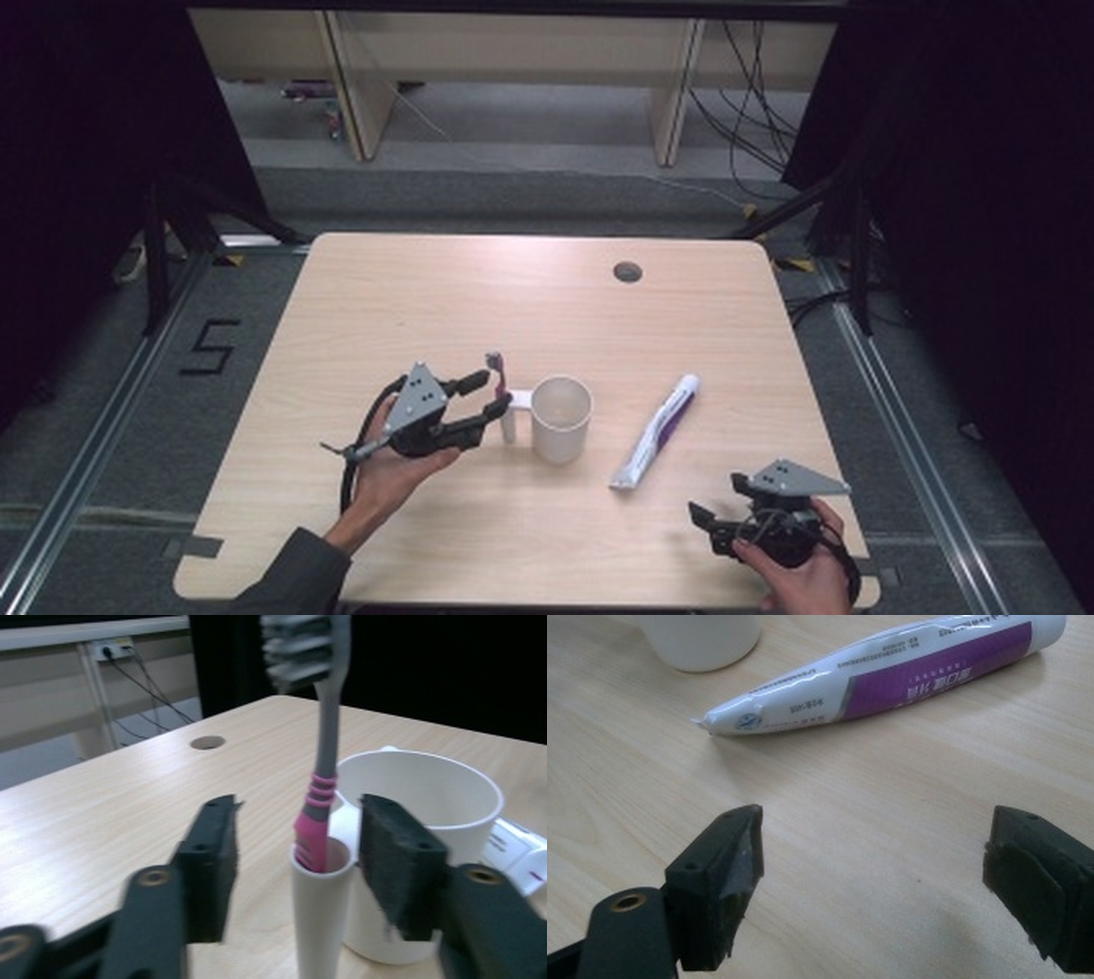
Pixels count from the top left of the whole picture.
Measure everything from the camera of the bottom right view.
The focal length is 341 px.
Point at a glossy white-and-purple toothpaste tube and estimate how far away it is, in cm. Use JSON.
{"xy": [888, 677], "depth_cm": 16.7}
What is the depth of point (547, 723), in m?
0.206
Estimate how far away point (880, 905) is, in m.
0.130
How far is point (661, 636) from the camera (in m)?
0.196
